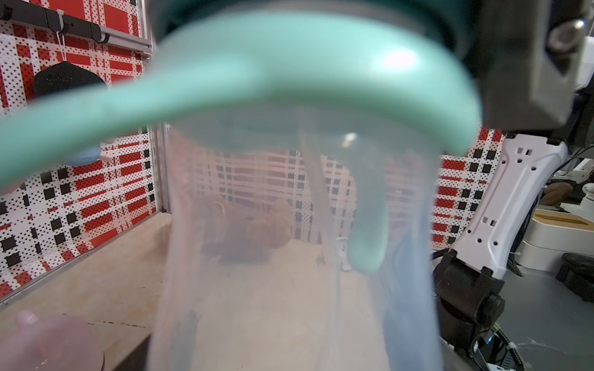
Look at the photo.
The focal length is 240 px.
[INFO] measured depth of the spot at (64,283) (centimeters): 45.5
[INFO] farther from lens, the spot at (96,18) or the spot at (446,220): spot at (446,220)
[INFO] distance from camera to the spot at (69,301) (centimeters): 41.9
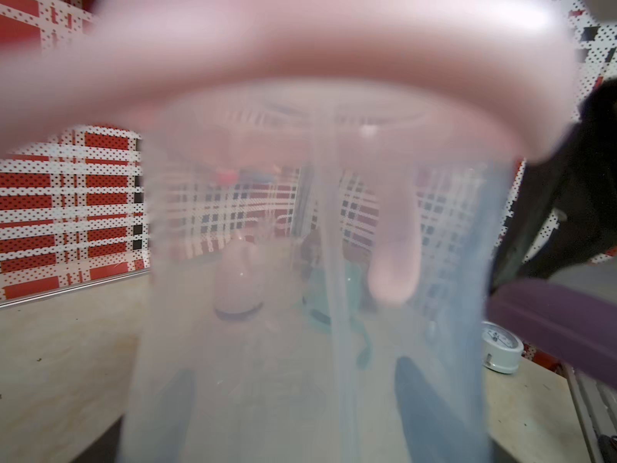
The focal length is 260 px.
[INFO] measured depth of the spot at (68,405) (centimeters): 26.7
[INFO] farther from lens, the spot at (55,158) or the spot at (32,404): spot at (55,158)
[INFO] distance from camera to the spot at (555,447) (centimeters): 36.4
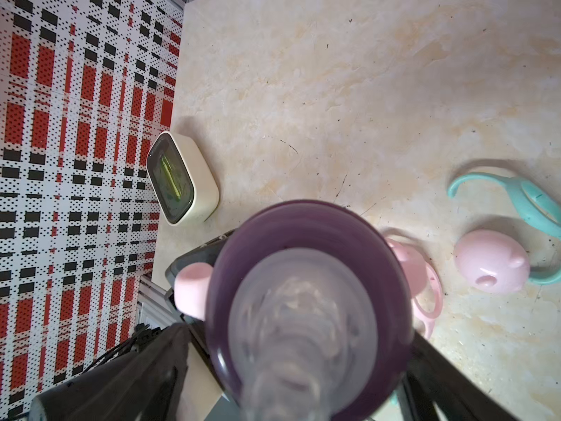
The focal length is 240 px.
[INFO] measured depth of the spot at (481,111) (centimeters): 29.0
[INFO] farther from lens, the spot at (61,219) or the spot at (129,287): spot at (129,287)
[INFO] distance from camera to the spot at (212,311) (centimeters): 8.3
